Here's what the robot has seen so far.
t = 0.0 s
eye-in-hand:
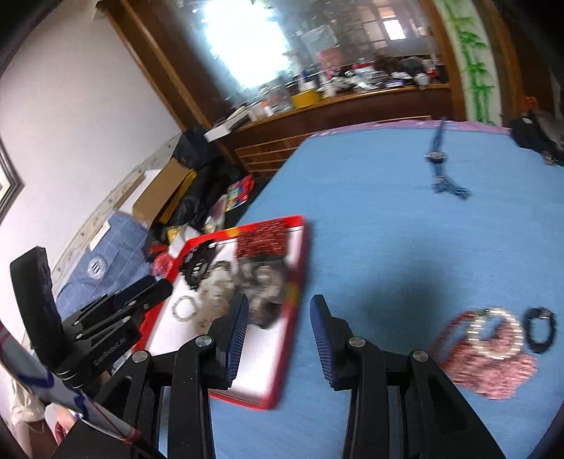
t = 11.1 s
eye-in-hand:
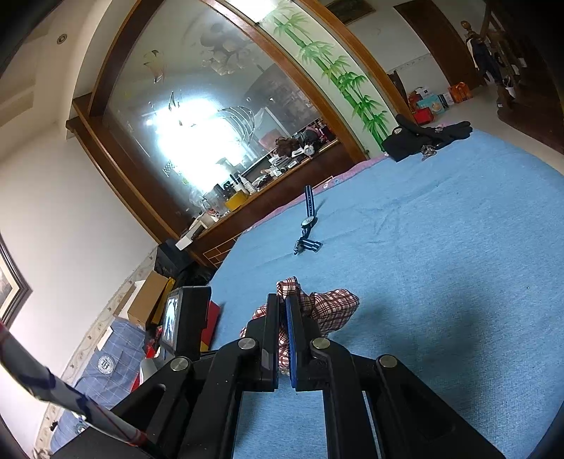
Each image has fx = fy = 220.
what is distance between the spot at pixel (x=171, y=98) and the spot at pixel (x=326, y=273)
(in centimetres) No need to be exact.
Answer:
124 centimetres
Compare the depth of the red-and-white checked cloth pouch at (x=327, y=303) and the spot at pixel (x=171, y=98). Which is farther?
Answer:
The spot at pixel (x=171, y=98)
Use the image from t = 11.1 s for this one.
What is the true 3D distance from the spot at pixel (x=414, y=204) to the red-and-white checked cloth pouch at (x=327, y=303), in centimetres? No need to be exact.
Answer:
28 centimetres
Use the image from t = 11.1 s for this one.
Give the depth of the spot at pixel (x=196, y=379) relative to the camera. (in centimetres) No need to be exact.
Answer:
6 centimetres
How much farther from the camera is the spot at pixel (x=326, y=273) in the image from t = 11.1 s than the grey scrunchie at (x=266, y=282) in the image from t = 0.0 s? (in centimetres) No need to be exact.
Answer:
13 centimetres
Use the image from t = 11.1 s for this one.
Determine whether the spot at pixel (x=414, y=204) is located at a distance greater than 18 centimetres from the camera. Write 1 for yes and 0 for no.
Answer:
1
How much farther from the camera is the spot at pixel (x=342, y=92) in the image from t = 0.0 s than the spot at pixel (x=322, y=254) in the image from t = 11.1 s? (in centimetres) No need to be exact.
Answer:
23 centimetres
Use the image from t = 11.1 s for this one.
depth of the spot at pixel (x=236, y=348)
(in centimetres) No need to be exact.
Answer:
7 centimetres
